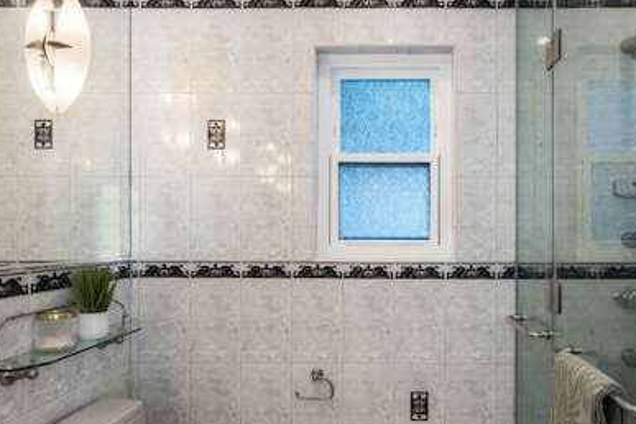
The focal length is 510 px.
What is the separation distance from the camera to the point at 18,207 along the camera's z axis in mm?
1646

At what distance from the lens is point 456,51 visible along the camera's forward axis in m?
2.00

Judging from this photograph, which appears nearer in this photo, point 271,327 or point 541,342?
point 541,342

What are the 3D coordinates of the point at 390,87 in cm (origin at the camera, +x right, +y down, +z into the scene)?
(31, -52, 215)

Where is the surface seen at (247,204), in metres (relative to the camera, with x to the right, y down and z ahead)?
(-0.27, -0.03, 2.10)

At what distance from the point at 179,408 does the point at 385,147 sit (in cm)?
134

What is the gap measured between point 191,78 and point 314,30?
1.73ft

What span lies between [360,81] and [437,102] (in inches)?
13.3

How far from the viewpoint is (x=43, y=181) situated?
1759 millimetres

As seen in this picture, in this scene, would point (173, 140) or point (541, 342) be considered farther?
point (173, 140)

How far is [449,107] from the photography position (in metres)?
2.06

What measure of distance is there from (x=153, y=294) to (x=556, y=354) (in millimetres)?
1544

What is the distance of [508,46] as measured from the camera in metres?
1.96

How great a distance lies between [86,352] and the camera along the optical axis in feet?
6.30

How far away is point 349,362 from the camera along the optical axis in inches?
79.3

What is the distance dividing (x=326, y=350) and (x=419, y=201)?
72 centimetres

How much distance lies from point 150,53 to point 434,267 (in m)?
1.42

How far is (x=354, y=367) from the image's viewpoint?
2.01 metres

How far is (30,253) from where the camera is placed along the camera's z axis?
1.70 metres

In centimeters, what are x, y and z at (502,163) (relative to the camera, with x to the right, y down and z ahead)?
(73, -19, 195)

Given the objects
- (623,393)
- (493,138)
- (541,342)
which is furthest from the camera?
(493,138)

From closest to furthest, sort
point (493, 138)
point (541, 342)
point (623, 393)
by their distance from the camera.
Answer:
point (623, 393)
point (541, 342)
point (493, 138)
